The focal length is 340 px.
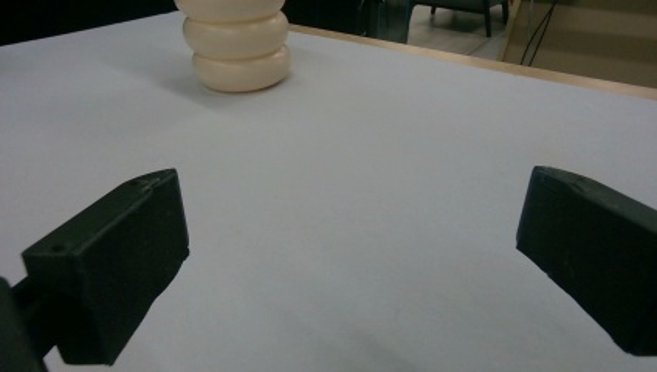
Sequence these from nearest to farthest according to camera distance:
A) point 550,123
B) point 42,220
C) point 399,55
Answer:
point 42,220
point 550,123
point 399,55

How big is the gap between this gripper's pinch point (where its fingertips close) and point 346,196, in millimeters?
101

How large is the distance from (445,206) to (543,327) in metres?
0.080

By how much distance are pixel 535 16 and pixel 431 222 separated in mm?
1421

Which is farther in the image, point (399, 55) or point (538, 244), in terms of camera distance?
point (399, 55)

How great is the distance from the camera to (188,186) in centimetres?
22.2

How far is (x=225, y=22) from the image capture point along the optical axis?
0.964 feet

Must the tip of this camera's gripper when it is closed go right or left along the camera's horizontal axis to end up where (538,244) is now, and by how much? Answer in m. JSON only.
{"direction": "right", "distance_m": 0.043}

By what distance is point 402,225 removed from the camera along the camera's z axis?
0.192 m

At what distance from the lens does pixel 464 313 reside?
0.487 feet

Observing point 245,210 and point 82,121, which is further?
point 82,121

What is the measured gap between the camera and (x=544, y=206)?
8.0cm

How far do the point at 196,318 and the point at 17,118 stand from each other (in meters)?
0.291

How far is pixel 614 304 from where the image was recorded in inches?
2.60

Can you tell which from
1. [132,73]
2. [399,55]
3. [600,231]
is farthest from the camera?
[399,55]

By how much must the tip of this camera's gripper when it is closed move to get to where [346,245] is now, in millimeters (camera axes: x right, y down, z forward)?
(1, 26, 69)

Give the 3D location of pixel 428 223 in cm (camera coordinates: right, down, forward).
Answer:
(5.7, 2.2, 19.2)

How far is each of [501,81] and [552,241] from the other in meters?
0.329

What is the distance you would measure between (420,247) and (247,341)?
97mm

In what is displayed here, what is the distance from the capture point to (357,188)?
219 millimetres

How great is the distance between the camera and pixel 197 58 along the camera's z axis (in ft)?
1.088

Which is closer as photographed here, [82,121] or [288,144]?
[288,144]

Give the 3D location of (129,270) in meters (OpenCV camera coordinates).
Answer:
(-0.040, 0.017, 0.067)

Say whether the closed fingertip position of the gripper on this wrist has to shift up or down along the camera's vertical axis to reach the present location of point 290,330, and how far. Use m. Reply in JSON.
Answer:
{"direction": "down", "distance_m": 0.056}

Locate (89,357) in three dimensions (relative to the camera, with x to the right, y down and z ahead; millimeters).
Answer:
(-43, 31, 61)

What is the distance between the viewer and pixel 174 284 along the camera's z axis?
0.534 ft

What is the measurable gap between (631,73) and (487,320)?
58.32 inches
